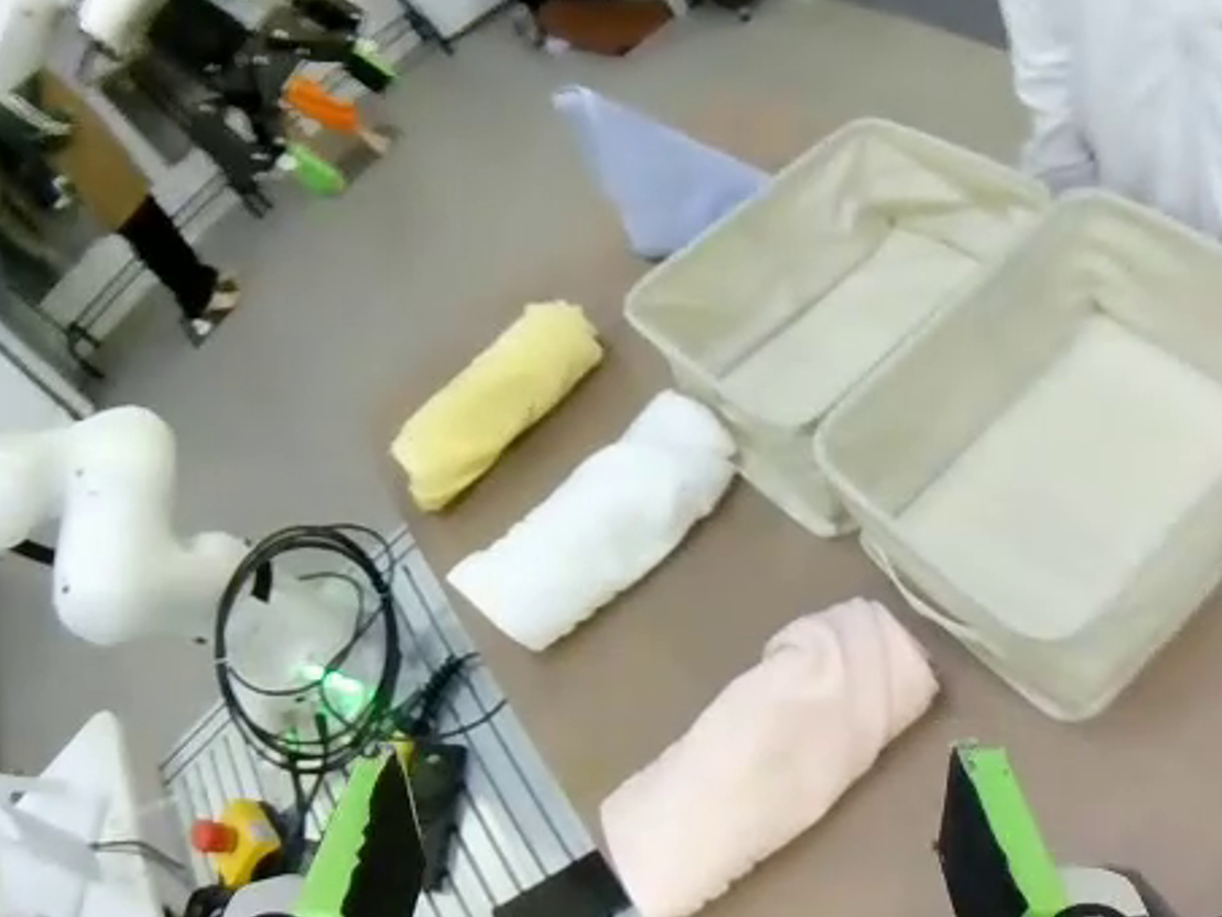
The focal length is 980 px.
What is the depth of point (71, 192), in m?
2.973
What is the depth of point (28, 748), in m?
2.576
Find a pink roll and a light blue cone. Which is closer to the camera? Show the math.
Pink roll: at (799, 726), depth ≈ 57.4 cm
Light blue cone: at (667, 182), depth ≈ 90.8 cm
Comparison: 57.4 < 90.8
Answer: pink roll
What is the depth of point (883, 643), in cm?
59.3
